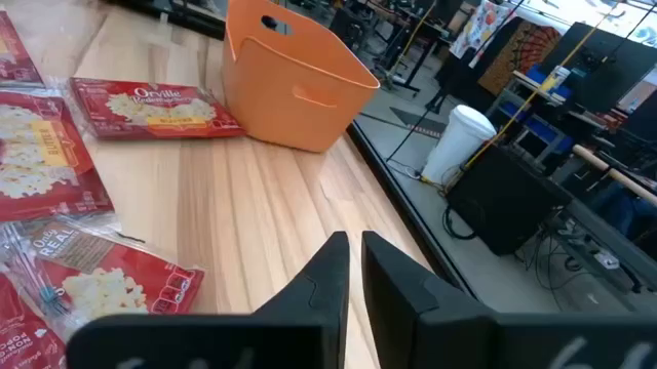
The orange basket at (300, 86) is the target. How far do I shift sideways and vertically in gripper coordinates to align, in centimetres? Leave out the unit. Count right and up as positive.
(-4.1, 2.9)
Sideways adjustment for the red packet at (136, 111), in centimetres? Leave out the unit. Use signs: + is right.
-21.0
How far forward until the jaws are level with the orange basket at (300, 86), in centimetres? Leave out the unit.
30.0
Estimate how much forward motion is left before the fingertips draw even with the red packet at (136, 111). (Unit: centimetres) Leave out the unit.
25.4
